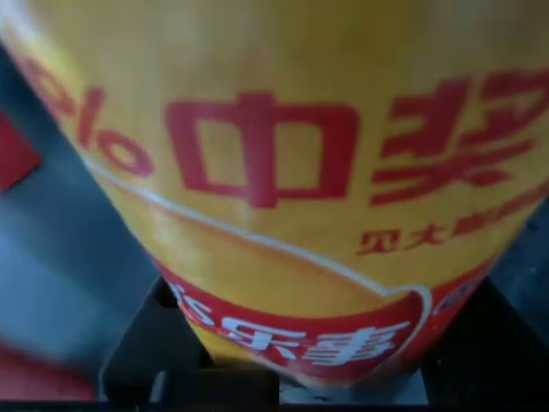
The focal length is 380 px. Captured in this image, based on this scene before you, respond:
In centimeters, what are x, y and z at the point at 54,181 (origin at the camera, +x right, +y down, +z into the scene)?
(-25.9, -2.9, 45.0)

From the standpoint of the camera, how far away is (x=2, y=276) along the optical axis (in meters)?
0.38

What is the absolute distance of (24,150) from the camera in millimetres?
425

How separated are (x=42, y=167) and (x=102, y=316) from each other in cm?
23.6

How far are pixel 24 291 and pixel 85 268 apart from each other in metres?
0.06

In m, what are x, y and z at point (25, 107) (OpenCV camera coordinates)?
(-0.350, -0.140, 0.538)

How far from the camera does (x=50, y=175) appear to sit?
0.46 m

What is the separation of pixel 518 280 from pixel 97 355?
0.34m

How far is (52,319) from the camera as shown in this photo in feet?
1.11

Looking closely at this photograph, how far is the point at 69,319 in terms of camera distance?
1.101ft

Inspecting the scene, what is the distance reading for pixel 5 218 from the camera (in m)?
0.43

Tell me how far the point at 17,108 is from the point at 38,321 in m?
0.35

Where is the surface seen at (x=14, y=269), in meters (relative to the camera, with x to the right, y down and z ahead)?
(-0.258, 0.063, 0.380)

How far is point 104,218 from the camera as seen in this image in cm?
40.4

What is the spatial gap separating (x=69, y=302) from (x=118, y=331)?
0.06 meters

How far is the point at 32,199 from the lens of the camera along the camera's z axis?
0.44m

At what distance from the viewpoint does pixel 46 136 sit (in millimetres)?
494
